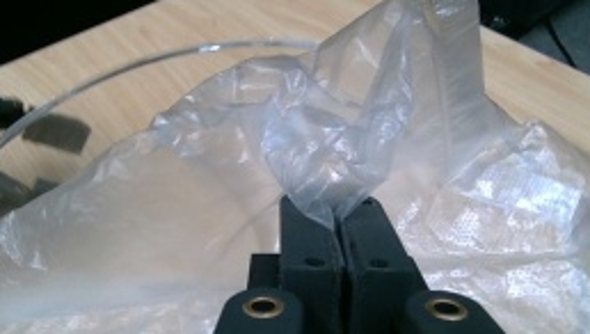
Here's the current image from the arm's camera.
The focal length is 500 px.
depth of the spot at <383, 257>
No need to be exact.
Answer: 3 inches, roughly.
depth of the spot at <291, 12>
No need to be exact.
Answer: 20 inches, roughly.
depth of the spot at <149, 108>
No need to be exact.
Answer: 16 inches, roughly.
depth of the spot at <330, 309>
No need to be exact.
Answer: 3 inches, roughly.
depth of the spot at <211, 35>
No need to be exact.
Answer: 19 inches, roughly.
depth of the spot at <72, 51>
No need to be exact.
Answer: 19 inches, roughly.
